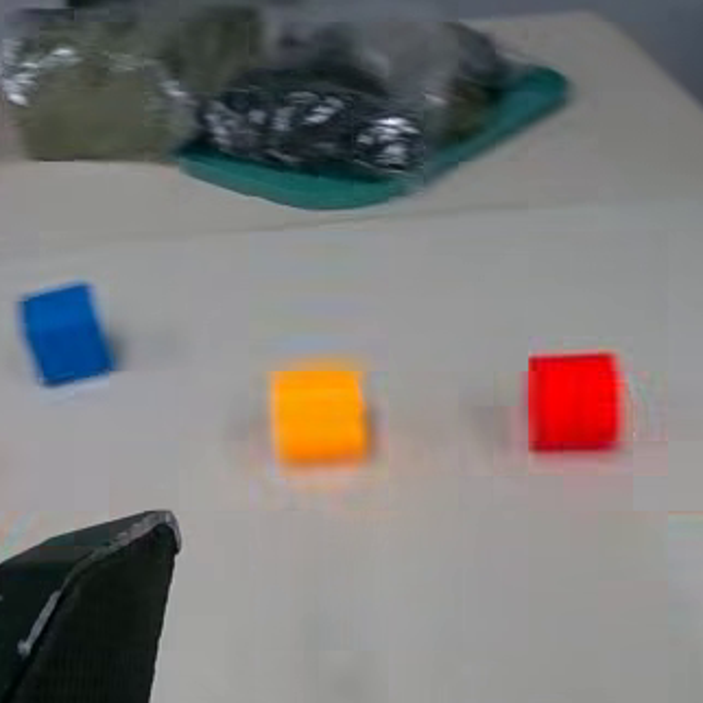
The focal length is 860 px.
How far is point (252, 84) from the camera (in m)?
0.521
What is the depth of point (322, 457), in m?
0.292
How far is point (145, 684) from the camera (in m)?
0.092
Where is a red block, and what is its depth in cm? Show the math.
Location: (575, 389)
Edge pixels: (529, 402), (621, 402)
Size in pixels = 621 − 529 = 92 px
Physical size ≈ 2.9 cm
Depth = focal length × physical size ÷ size in pixels = 860 × 2.9 ÷ 92 = 27.1 cm
